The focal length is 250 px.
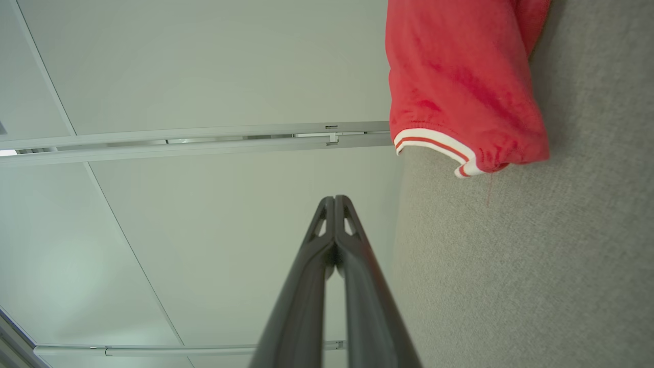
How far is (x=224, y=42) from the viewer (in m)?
0.50

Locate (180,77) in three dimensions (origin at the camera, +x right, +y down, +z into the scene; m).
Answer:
(-0.306, -0.219, 0.519)

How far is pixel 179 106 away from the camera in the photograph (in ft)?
1.77

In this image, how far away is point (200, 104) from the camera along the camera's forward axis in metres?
0.54

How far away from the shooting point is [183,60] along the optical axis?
0.51 m

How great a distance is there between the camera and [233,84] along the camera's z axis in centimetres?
52.8

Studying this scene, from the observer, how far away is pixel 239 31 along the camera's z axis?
0.49 metres

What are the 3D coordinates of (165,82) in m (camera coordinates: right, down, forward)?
(-0.339, -0.211, 0.520)

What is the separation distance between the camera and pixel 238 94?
21.12 inches

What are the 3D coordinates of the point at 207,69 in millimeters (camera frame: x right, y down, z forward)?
(-247, -233, 515)

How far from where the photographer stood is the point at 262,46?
50.3 cm

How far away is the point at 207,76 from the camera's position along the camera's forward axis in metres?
0.52
